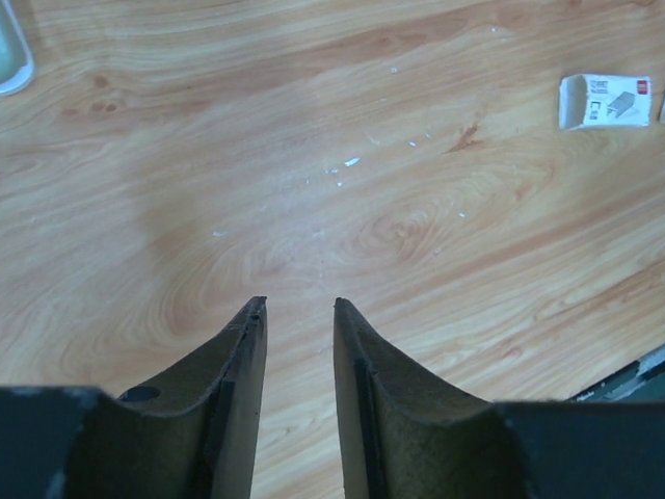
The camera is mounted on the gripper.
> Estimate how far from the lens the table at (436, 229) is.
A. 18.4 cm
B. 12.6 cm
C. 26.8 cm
C.
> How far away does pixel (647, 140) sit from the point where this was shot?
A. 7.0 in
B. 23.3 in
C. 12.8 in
C.
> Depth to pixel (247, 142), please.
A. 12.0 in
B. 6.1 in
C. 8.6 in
C.
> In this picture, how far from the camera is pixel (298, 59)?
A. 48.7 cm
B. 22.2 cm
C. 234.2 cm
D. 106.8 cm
B.
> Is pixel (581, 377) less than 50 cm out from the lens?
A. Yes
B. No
A.
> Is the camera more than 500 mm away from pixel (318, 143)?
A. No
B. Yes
A.
